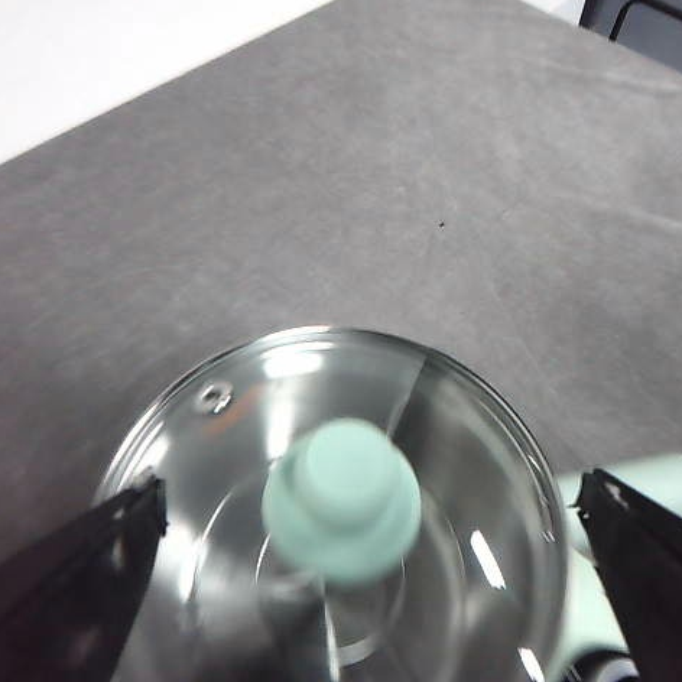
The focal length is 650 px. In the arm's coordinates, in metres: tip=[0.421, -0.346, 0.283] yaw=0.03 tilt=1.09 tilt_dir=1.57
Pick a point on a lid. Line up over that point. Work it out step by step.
Lid: at (337, 494)
Where the gripper would land: (361, 667)
Gap right in the image ≈ -0.009 m
Gap up in the image ≈ 0.031 m
Image right, in the arm's axes = (cos(yaw), sin(yaw)) = (cos(0.03), sin(0.03)) = (1.000, 0.030)
Image up, in the arm's axes = (-sin(yaw), cos(yaw)) = (-0.030, 1.000)
Move = gap right × image right + gap up × image up = -0.009 × (1.000, 0.030) + 0.031 × (-0.030, 1.000) = (-0.010, 0.031) m
Goal = tip + move = (0.421, -0.346) + (-0.010, 0.031) = (0.411, -0.315) m
Length of the move = √((-0.010)² + 0.031²) = 0.033 m
Lined up to begin with (within 0.02 m)? 0.033 ≥ 0.02, so no
